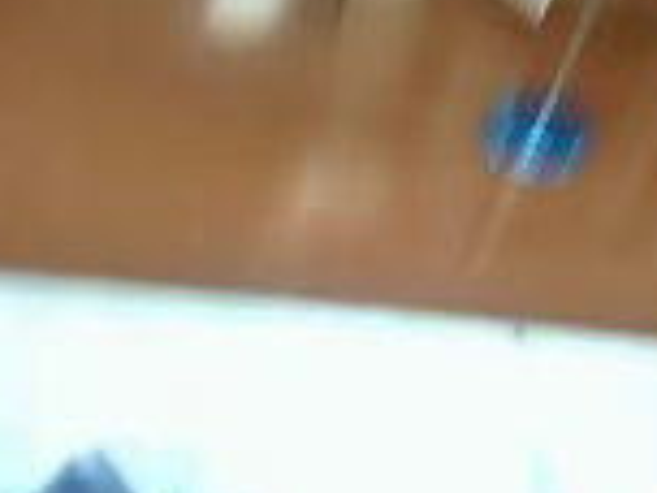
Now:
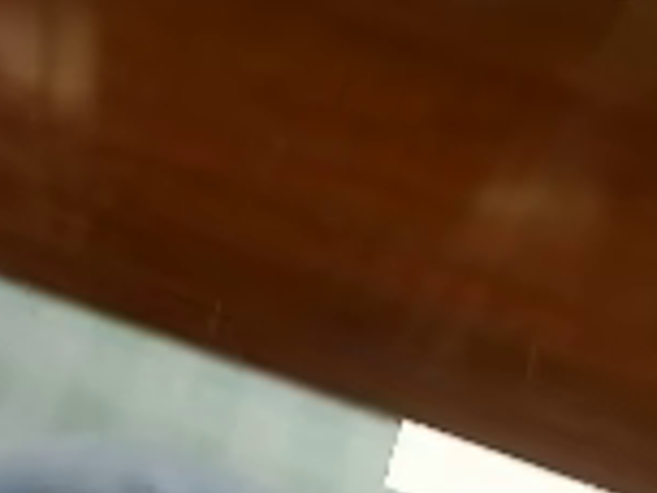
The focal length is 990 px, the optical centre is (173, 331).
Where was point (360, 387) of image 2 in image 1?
[164, 270]
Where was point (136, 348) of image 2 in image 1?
out of view
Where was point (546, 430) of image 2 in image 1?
[322, 274]
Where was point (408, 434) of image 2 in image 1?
[210, 299]
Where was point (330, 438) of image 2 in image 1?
[146, 315]
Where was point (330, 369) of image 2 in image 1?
[136, 261]
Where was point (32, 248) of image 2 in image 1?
out of view
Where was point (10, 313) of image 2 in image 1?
out of view
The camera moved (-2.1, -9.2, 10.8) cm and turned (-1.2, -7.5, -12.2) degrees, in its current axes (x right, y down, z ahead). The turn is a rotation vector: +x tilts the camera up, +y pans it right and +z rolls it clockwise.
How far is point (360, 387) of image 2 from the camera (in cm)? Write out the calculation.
Same point in image 1: (164, 270)
Lens distortion: small
Corrected for the turn = (164, 270) rotated by (1.2, 7.5, 12.2) degrees = (309, 262)
Shift in y = 262 - 387 = -125 px
Pixels from centre = 262 - 331 = -69 px
Depth = (focal length · move down - pixels from centre · move ahead) / shift = (990 · (-9.2) - (-69) · 10.8) / (-125) = (-9108 - (-745.2)) / (-125) = -8362.8 / (-125) = 66.9 cm
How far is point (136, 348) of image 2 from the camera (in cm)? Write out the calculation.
Same point in image 1: out of view, so can't triangulate
Depth ≈ 67.0 cm
